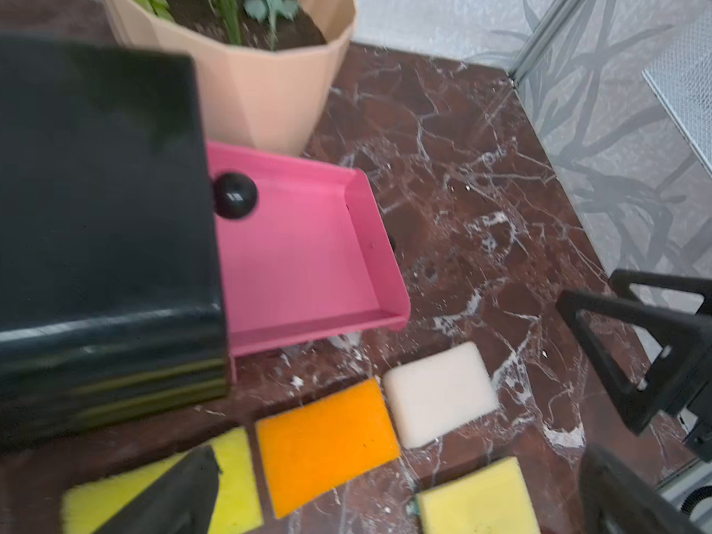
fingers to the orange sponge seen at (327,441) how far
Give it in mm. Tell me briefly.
My estimate: 248 millimeters.
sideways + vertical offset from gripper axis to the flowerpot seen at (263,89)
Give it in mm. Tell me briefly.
It's 101 millimeters left and 73 millimeters up.
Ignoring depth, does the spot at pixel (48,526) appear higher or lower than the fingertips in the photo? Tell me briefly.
The spot at pixel (48,526) is lower in the photo.
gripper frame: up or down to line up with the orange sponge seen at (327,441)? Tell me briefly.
The gripper should go down.
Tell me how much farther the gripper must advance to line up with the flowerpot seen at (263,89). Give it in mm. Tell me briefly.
The flowerpot seen at (263,89) is 243 millimeters ahead.
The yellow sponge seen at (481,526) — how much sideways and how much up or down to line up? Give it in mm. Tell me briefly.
Adjust 80 millimeters right and 269 millimeters down.
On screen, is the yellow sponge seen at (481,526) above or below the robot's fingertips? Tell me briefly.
The yellow sponge seen at (481,526) appears below the robot's fingertips in the frame.
